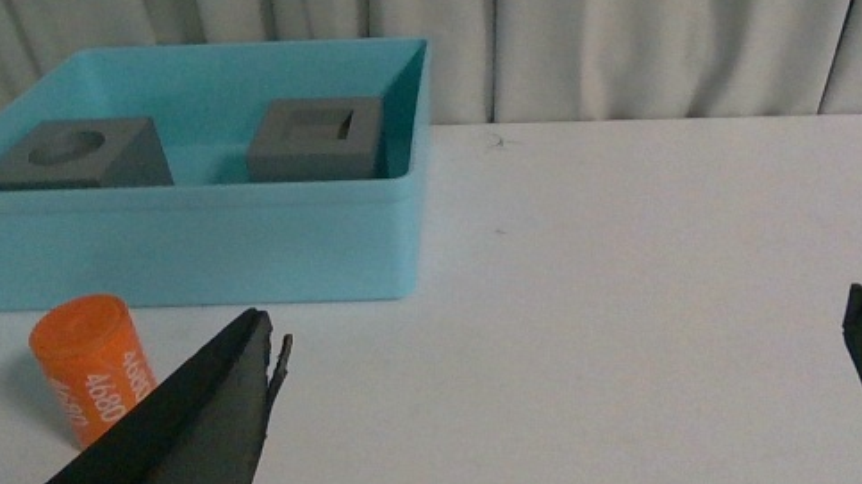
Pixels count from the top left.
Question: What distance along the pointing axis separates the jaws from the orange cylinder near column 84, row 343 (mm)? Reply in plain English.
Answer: Ignoring sideways offset, the orange cylinder near column 84, row 343 is ahead of the fingertips along the tool axis by 178 mm.

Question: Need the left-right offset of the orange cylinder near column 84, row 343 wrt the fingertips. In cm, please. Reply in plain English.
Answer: To be in line with the orange cylinder near column 84, row 343, the fingertips should slide 20.0 cm to the left.

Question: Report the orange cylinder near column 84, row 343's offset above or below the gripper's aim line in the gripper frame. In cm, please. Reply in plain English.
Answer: The gripper's vertical error to the orange cylinder near column 84, row 343, expressed in its own frame, is 18.5 cm down.

